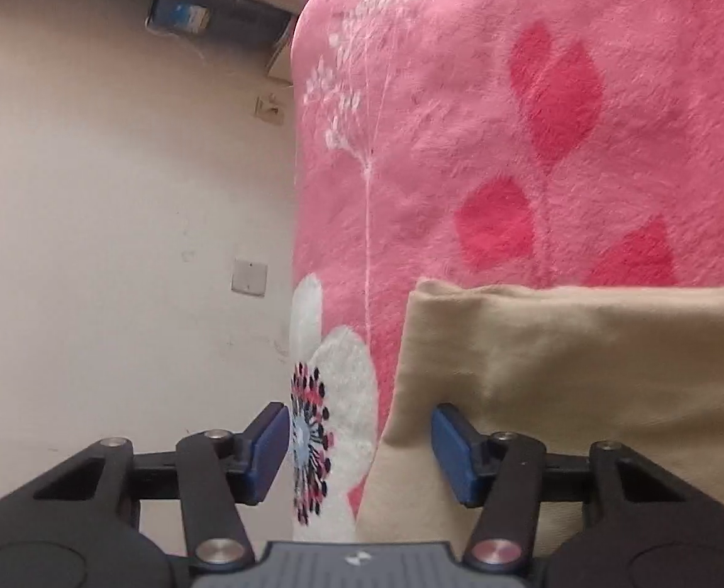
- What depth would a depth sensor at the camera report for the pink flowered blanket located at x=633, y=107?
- Roughly 15.6 cm
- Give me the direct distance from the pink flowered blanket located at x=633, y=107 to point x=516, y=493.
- Roughly 16.1 cm
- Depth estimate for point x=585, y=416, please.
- Roughly 12.4 cm
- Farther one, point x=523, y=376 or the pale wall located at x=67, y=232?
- The pale wall located at x=67, y=232
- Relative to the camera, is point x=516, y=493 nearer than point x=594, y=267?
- Yes
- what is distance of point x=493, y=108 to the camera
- Roughly 22.8 cm
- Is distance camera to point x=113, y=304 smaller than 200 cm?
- Yes
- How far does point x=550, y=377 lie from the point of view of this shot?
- Roughly 12.9 cm
